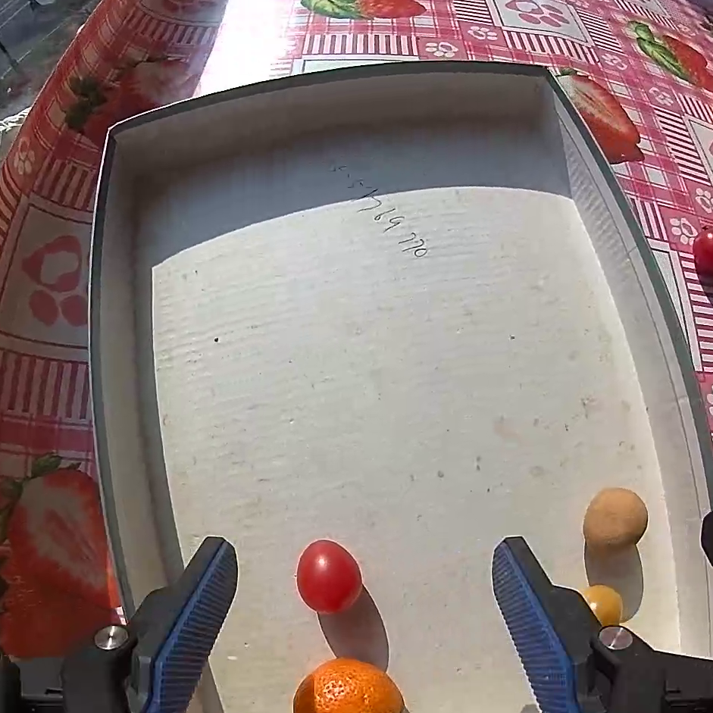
Looking through the camera, the small orange fruit at (345, 706) is about 127 mm away.
The picture puts the white tray at a depth of 172 mm.
Side to side, the width of the red cherry tomato at (328, 573) is about 23 mm.
Seen from the camera, the red cherry tomato at (328, 573) lies at a depth of 142 mm.
